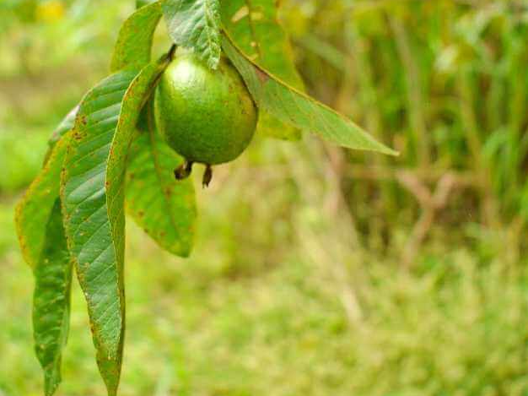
> Can the hand, opened 5.3 centimetres, get around the guava fruit seen at <203, 112>? (yes/no)
yes
> What's the camera's distance to the hanging leaf seen at <105, 206>?
about 36.7 centimetres
> What's the camera's distance to the guava fruit seen at <203, 112>?
about 37.4 centimetres
